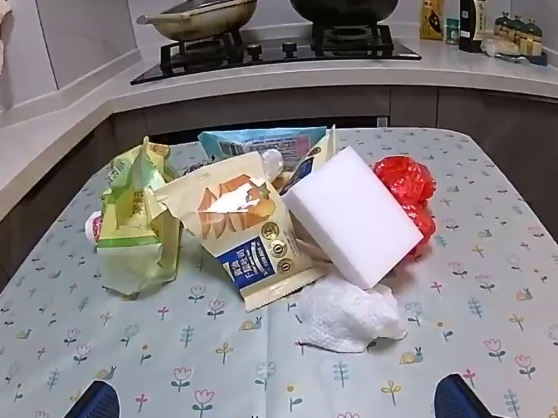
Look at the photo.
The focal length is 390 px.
Input: If the camera had to dodge the green packet near x=137, y=230, which way should it dodge, left or right?
Output: right
Input: After rotating the photo 90 degrees clockwise, is the blue-white packet near x=260, y=145 higher or lower than the crumpled white tissue?
Output: higher
Input: If pixel rows were numbered from the bottom of the photo upward, which of the green packet near x=137, y=230 or the crumpled white tissue would sit on a higher-numbered row?
Output: the green packet
Input: To grab the blue-white packet near x=260, y=145 from the side while staying clear of the green packet near x=137, y=230, approach from its left or right side, camera's view?
Output: right
